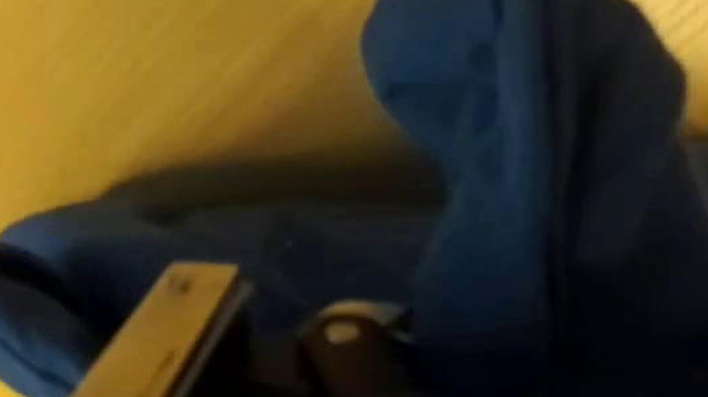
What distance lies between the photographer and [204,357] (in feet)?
0.367

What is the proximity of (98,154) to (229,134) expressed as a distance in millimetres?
41

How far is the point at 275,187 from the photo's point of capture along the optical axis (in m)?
0.309

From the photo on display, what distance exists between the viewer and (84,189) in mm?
306

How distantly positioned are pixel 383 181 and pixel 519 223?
0.620ft

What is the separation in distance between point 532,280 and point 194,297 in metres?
0.042

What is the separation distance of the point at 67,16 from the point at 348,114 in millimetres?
87

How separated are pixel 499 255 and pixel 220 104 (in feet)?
0.613

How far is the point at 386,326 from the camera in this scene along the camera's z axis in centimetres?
12.8

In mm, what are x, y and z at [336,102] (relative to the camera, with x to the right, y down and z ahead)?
(-5, -29, 299)

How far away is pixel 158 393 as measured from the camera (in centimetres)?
10.5

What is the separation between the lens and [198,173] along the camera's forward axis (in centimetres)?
30.6

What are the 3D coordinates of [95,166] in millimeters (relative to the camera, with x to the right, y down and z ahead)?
(-80, -10, 303)

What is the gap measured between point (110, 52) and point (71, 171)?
0.041 m

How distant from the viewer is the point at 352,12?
0.941ft

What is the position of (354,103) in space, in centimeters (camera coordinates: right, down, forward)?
(0.0, -2.9, 29.9)

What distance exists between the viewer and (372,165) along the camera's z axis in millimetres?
308

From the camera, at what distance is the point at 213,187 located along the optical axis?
1.010 ft
